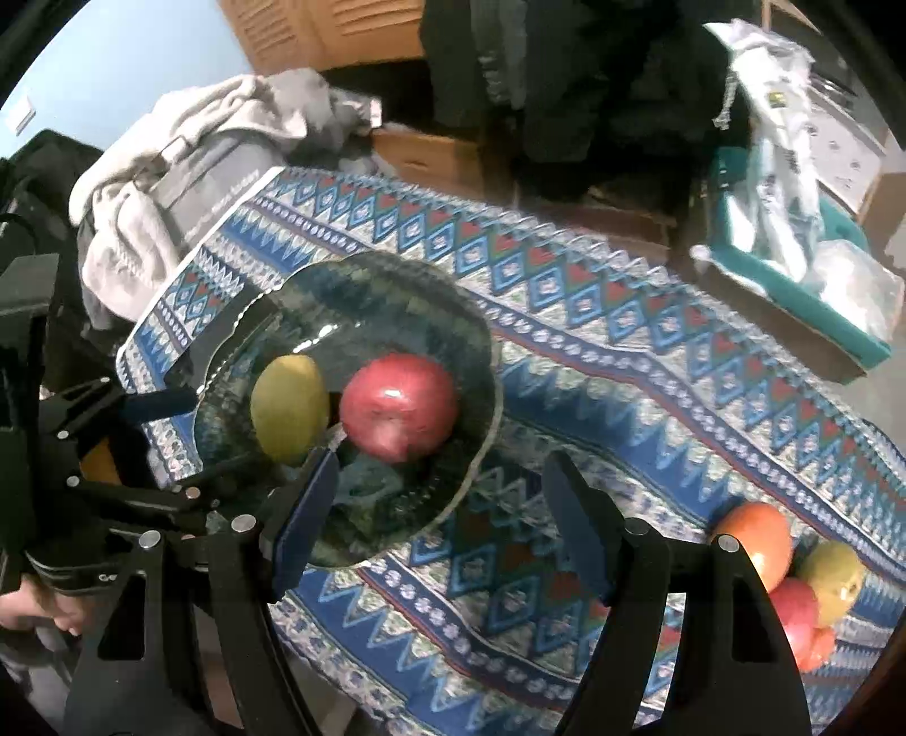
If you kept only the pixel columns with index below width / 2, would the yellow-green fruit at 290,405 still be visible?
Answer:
Yes.
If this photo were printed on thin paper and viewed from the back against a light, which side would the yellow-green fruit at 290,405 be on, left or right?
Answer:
Right.
